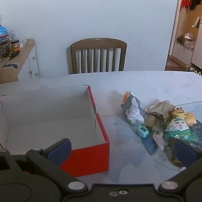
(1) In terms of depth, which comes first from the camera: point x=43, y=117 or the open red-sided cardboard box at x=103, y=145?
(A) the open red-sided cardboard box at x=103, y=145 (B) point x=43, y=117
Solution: A
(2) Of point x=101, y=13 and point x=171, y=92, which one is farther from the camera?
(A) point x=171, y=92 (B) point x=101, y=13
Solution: B
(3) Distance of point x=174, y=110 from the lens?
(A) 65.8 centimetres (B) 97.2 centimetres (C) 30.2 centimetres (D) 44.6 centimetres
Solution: D
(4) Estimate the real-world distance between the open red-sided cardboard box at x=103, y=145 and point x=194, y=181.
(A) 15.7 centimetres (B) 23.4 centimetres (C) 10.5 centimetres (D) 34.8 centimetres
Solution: B
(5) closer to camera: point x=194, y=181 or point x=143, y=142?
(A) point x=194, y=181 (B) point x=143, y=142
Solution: A
